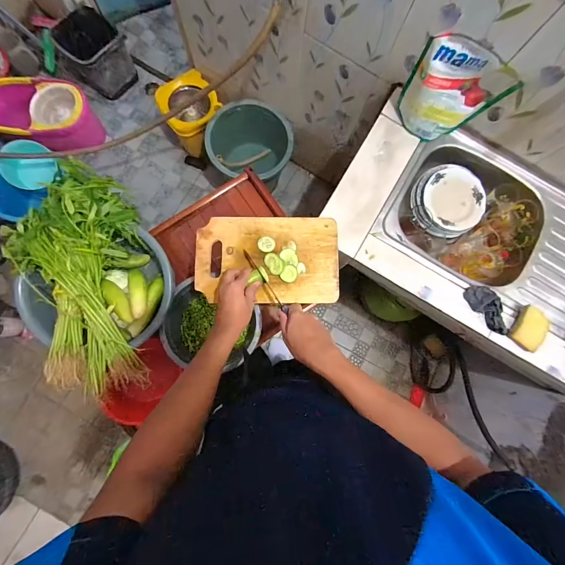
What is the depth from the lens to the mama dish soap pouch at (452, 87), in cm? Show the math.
Edges: (400, 118), (499, 55)
True size parallel to the image plane ≈ 27.3 cm
Size in pixels = √((499 − 400)² + (118 − 55)²) = 117 px
Focal length ≈ 300 px
Depth = focal length × true size / size in pixels = 300 × 27.3 / 117 = 70.0 cm
